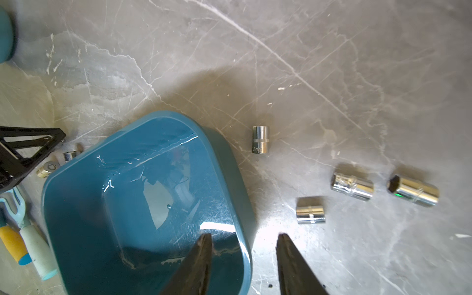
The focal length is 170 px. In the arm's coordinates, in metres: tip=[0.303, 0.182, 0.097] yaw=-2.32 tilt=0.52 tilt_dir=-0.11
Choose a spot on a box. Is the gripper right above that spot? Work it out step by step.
Box: at (143, 204)
Going straight down, the gripper lands at: (266, 193)
Offset right in the picture ≈ -0.171 m
Offset up in the picture ≈ -0.031 m
Picture right, in the arm's axes = (cos(yaw), sin(yaw)) = (cos(-2.32), sin(-2.32)) = (-0.681, -0.732)
Picture up, in the arm's axes = (-sin(yaw), cos(yaw)) = (0.732, -0.681)
Move = offset right * picture right + offset up * picture up = -0.171 * (-0.681, -0.732) + (-0.031) * (0.732, -0.681) = (0.094, 0.146) m
Goal = tip + move = (0.303, 0.182) + (0.094, 0.146) = (0.397, 0.328) m
Distance to move = sqrt(0.094^2 + 0.146^2) = 0.174 m
Lined up (within 0.02 m)? 0.174 >= 0.02, so no
